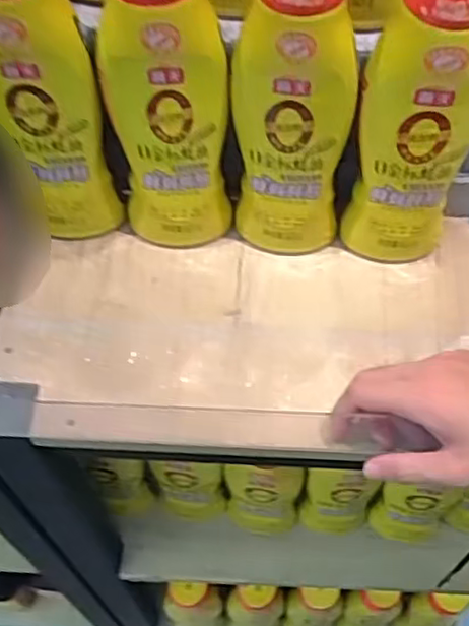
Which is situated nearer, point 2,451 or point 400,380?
point 400,380

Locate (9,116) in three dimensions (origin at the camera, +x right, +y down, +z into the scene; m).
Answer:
(-0.144, -0.124, 0.474)

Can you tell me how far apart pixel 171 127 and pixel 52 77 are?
76 millimetres

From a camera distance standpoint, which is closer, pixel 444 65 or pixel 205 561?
pixel 444 65

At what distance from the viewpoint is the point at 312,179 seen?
0.492 metres

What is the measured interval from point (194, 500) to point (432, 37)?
52.2 cm

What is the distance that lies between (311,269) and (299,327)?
2.24 inches

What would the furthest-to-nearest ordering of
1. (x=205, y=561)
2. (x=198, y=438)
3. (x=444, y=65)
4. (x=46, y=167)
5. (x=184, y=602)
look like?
(x=184, y=602), (x=205, y=561), (x=46, y=167), (x=198, y=438), (x=444, y=65)

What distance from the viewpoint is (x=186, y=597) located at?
844mm

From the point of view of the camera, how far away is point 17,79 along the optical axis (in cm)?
45.0

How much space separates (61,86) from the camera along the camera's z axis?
455 mm

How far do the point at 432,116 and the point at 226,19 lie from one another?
149mm

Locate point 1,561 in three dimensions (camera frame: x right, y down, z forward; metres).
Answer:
(-0.263, 0.281, 0.768)

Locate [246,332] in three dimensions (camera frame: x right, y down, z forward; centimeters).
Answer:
(0.9, 1.5, 50.7)

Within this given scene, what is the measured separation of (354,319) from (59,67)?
0.844 feet

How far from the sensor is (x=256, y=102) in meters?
0.454

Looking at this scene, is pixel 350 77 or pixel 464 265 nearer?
pixel 350 77

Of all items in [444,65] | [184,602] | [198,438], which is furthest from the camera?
[184,602]

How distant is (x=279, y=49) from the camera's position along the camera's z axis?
16.22 inches

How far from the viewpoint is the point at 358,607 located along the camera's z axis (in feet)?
2.860

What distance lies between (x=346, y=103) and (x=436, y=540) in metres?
0.507

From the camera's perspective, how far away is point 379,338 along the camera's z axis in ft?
1.649

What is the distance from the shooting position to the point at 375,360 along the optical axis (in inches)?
19.37
